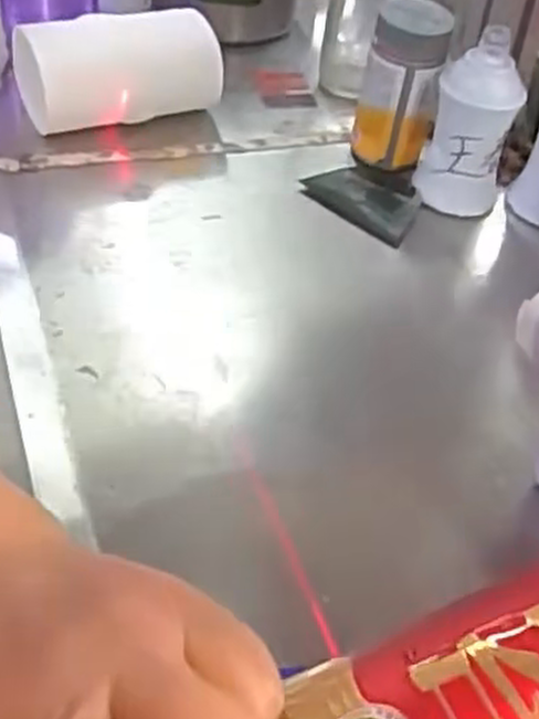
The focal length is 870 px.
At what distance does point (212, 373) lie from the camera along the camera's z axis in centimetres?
46.2

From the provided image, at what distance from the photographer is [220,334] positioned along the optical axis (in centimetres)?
48.0

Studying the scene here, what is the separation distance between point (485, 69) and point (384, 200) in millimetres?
105

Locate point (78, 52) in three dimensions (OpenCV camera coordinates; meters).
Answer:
(-0.126, -0.204, 0.578)

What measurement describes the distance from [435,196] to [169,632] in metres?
0.448

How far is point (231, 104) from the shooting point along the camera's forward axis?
26.36 inches

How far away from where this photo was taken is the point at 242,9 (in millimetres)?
703

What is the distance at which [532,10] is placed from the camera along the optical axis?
59.1 cm

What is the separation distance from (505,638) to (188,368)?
26.8cm

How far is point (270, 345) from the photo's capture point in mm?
489

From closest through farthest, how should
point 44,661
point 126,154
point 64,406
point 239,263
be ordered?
point 44,661, point 64,406, point 239,263, point 126,154

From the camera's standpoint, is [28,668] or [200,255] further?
[200,255]

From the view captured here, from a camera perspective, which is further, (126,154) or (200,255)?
(126,154)

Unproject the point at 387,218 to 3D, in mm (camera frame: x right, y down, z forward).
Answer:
(78, -93, 565)

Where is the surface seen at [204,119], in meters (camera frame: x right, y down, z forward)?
(-0.048, -0.178, 0.644)

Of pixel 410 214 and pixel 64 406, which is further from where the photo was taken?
pixel 410 214

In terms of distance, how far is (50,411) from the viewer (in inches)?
16.89

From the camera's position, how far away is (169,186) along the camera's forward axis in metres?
0.581

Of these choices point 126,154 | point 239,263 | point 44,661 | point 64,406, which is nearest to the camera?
point 44,661

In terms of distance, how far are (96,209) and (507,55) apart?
0.274 metres

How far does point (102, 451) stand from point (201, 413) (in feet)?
0.173

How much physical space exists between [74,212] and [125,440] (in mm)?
187

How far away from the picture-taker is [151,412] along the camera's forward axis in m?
0.439
